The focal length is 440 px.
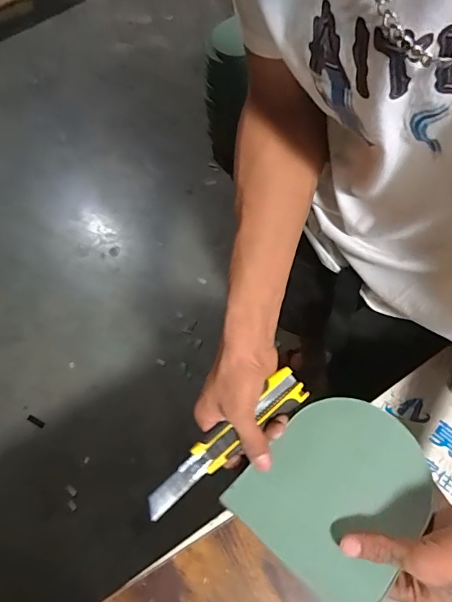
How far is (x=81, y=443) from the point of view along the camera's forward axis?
52.79 inches

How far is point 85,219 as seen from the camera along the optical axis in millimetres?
1825

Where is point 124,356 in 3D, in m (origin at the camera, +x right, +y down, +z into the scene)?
(-0.334, 0.184, 1.452)

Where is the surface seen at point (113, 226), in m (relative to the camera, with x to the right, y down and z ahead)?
(-0.460, -0.304, 1.802)

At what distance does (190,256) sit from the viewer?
5.243ft

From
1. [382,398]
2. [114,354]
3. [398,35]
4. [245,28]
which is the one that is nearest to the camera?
[398,35]

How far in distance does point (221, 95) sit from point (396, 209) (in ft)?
3.970

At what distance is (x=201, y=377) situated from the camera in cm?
147.6

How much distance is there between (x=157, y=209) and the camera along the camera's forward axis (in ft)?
6.165

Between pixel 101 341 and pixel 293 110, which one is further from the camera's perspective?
pixel 101 341

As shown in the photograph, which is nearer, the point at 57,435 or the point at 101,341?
the point at 57,435

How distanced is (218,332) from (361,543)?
1.183 metres

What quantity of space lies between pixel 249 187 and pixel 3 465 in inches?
48.81

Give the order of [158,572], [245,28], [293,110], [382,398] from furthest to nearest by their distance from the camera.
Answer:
[382,398], [158,572], [293,110], [245,28]

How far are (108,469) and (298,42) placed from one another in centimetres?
132.2

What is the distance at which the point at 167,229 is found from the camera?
1.732 metres

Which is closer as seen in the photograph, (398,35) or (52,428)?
(398,35)

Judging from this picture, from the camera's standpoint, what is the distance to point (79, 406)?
54.55 inches

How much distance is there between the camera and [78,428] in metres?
1.354

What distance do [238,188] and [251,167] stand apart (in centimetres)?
2.4

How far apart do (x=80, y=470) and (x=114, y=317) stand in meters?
0.491

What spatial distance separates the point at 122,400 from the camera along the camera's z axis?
55.32 inches

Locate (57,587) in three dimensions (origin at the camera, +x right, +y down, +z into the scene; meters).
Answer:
(-0.449, 0.764, 1.179)
